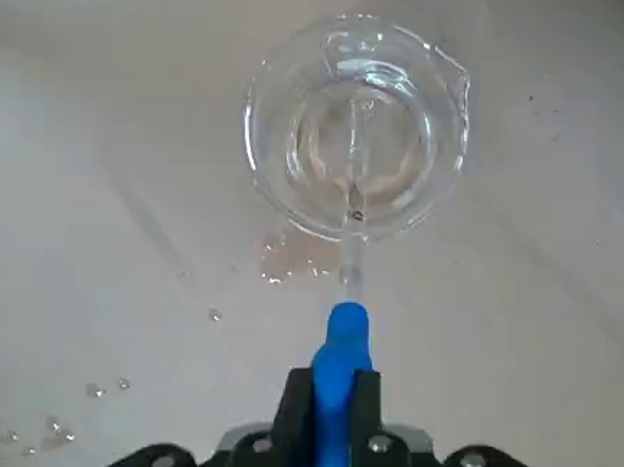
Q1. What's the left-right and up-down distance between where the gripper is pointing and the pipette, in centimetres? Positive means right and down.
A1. +0.1, -1.3

